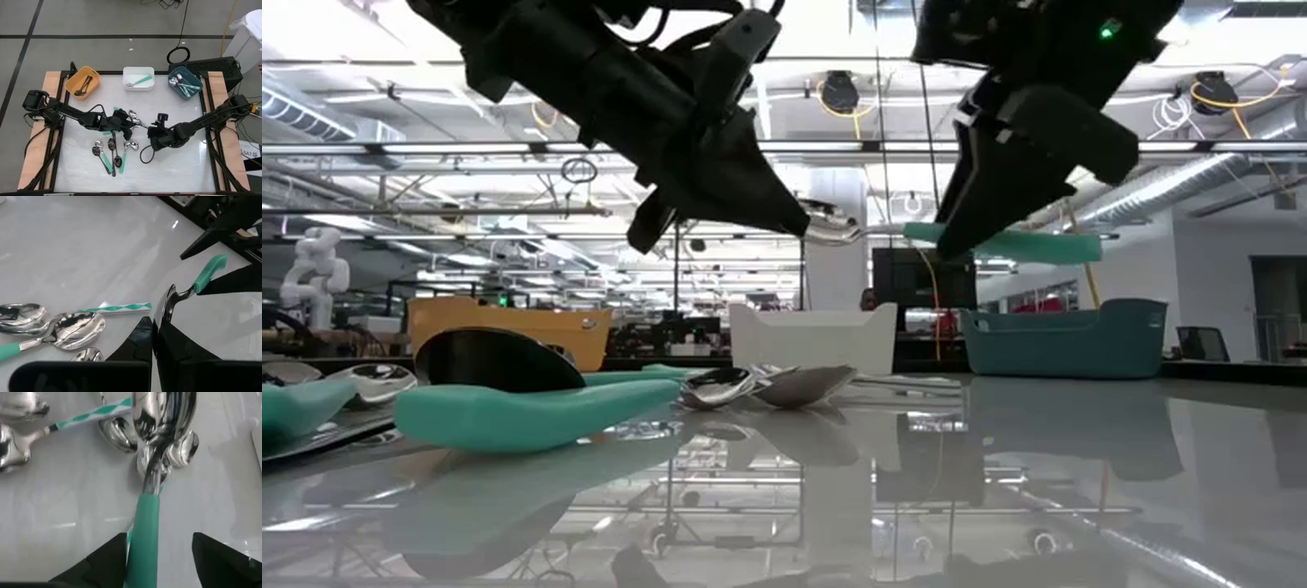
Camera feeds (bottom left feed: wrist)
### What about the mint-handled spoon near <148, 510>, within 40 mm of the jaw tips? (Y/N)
Y

